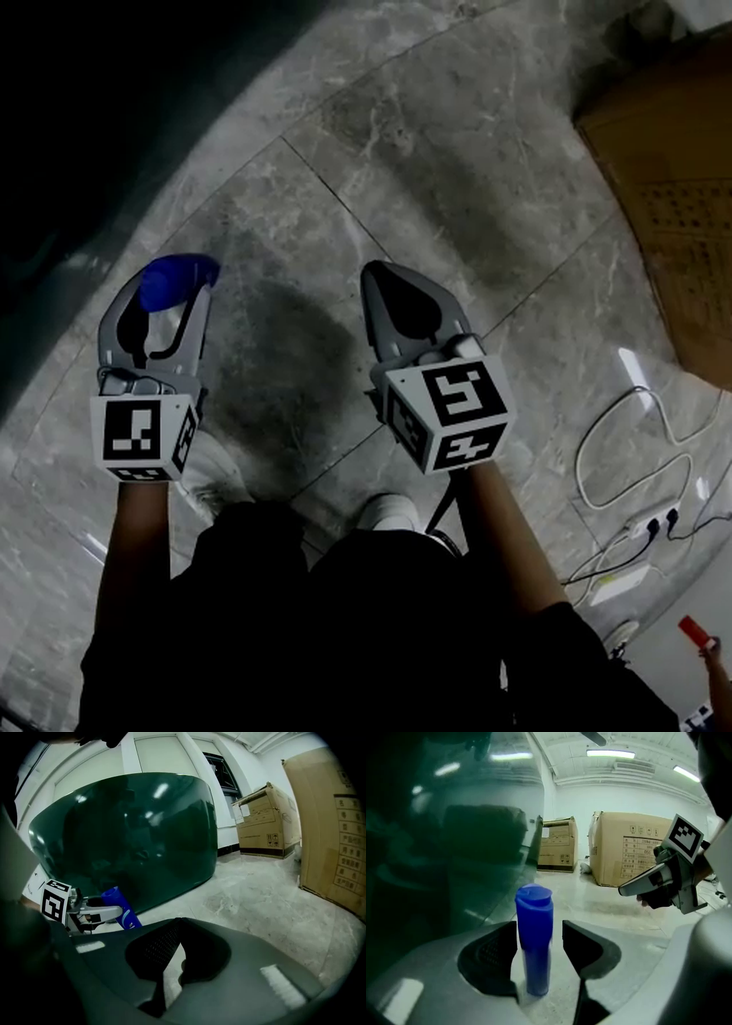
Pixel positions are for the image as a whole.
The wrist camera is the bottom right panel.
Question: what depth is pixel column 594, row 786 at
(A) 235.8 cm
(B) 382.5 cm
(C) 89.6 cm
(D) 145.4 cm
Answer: (A)

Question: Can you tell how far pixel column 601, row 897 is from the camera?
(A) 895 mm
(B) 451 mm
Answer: (B)

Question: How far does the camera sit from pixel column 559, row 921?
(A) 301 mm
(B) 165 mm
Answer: (A)

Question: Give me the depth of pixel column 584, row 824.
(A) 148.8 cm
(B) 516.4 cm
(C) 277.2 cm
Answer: (C)

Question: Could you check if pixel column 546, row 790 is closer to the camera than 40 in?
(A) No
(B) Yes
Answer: (A)

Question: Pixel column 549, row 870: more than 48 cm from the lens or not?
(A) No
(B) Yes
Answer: (B)

